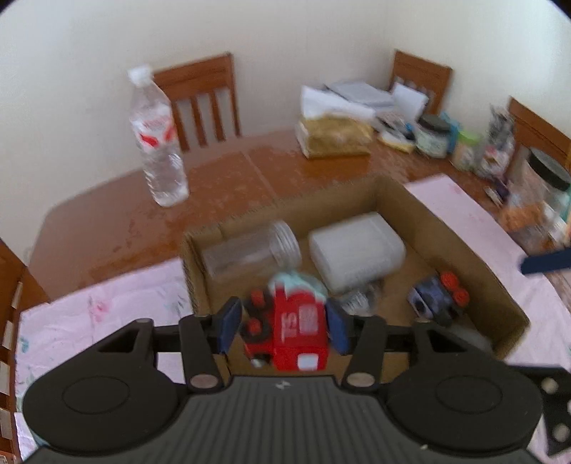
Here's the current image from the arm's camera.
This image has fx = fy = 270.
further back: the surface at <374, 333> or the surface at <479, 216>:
the surface at <479, 216>
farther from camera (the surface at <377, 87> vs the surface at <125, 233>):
the surface at <377, 87>
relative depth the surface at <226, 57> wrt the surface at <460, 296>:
68.0 cm
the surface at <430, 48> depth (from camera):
91.3 cm
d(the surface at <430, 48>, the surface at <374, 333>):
147.5 cm
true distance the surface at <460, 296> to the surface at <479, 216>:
23.3 cm
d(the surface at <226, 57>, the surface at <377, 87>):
91.9 cm
